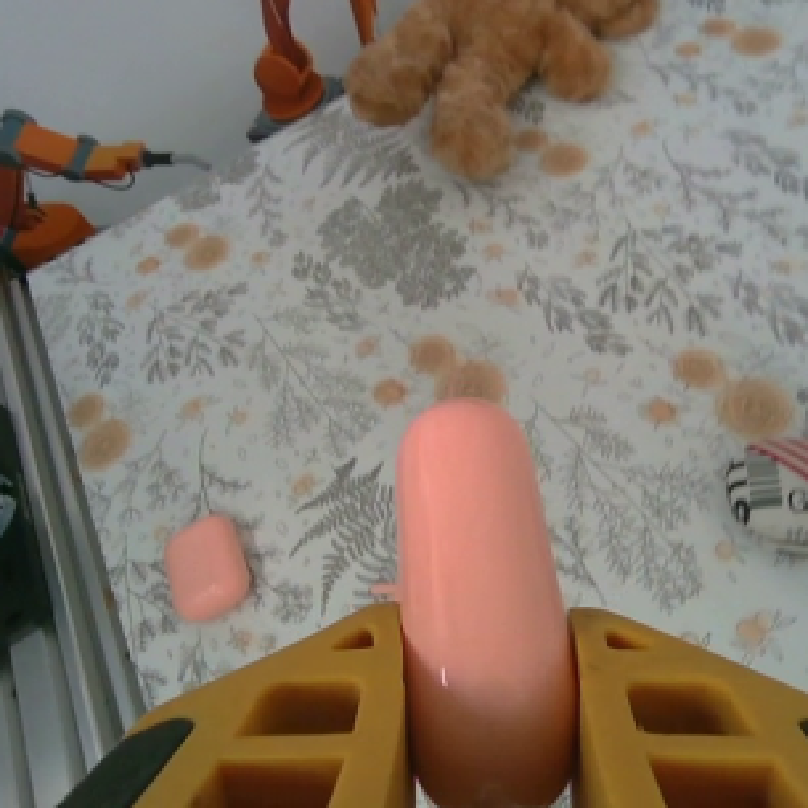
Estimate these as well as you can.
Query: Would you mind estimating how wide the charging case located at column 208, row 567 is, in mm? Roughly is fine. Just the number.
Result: 45
